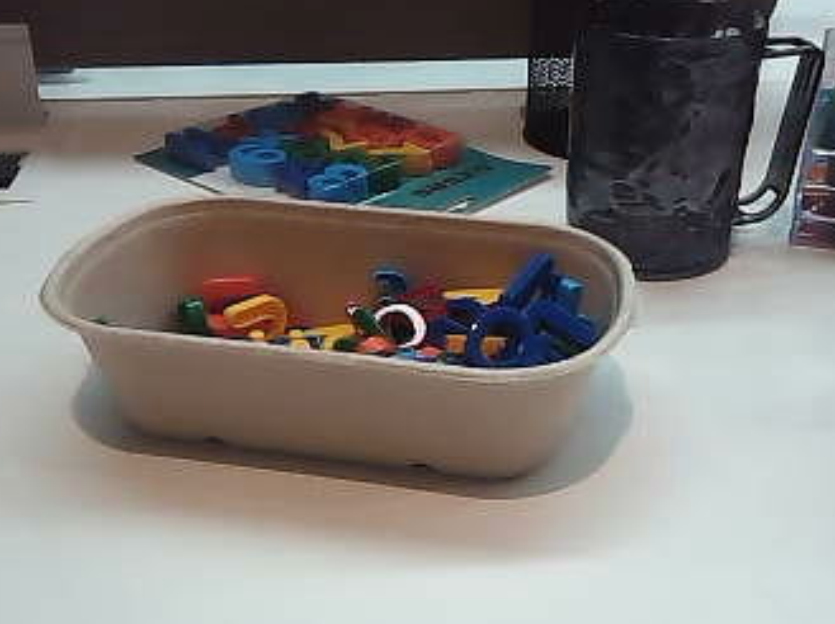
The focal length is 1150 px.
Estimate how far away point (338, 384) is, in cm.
33.7
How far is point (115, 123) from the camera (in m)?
0.644
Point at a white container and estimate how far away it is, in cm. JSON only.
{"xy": [252, 394], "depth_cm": 34.9}
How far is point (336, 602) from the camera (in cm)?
31.7
